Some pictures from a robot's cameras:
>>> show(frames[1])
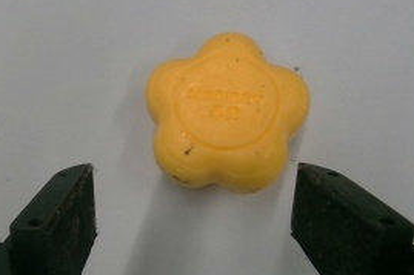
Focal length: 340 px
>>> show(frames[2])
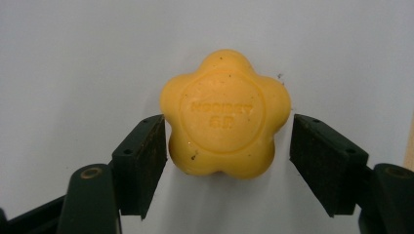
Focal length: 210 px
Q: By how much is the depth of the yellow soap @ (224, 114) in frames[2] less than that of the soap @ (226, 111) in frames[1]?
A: 2.7 centimeters
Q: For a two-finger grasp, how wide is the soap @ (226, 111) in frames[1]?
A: about 5.9 centimeters
